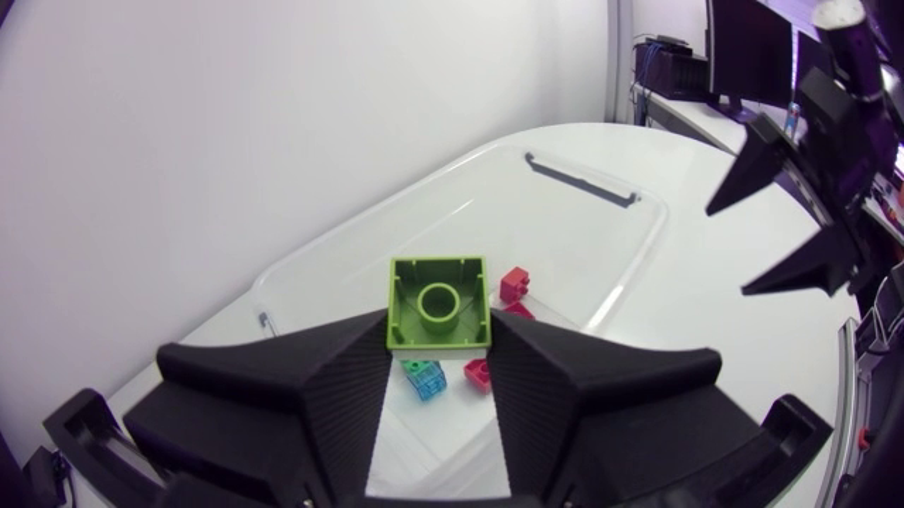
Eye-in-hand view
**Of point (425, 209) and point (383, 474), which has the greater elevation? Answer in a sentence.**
Point (425, 209) is higher.

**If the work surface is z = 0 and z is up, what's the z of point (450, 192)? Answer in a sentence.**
Its height is 15.9 centimeters.

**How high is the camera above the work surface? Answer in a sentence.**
It's 31.3 centimeters up.

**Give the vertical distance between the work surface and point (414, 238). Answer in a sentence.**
It's 13.7 centimeters up.

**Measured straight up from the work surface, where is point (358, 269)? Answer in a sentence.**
Its height is 14.1 centimeters.

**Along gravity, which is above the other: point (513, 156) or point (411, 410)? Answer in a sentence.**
Point (513, 156) is higher.

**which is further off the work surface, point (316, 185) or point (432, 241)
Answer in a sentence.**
Point (432, 241) is higher.

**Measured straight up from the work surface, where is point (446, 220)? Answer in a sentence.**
It's 13.5 centimeters up.

